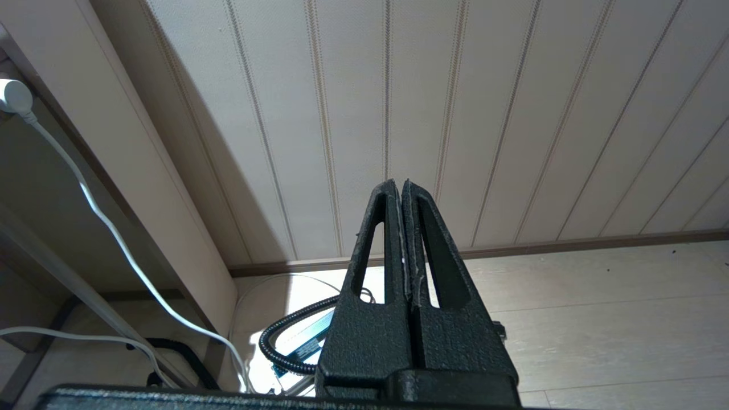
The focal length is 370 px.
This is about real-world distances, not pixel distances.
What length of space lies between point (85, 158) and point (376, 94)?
0.43 metres

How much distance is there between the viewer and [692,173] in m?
0.72

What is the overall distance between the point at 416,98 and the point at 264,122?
275 mm

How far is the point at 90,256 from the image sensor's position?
2.615 ft

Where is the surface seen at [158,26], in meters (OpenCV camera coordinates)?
(-0.312, -0.270, 0.546)

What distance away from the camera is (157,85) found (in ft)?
2.01

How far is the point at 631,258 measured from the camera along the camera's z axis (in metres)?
0.83

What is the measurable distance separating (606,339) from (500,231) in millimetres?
301

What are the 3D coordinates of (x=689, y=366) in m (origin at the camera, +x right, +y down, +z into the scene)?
(0.602, 0.299, 0.670)

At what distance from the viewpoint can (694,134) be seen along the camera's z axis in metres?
0.65

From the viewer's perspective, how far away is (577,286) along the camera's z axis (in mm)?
793

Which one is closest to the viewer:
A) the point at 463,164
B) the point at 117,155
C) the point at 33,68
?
the point at 33,68

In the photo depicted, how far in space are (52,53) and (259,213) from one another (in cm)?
48.9

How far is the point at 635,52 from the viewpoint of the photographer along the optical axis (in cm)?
54.4

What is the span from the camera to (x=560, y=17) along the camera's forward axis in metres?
0.51

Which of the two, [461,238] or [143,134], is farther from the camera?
[461,238]

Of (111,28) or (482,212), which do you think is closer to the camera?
(111,28)

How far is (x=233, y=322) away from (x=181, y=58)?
591mm

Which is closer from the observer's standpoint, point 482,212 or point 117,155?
point 117,155

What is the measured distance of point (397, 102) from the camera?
2.062ft

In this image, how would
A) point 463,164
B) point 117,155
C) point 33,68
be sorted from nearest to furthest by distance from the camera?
point 33,68
point 117,155
point 463,164

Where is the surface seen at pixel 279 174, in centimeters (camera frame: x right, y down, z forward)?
(-18.0, -6.4, 76.2)

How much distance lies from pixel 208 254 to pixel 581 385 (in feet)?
2.56
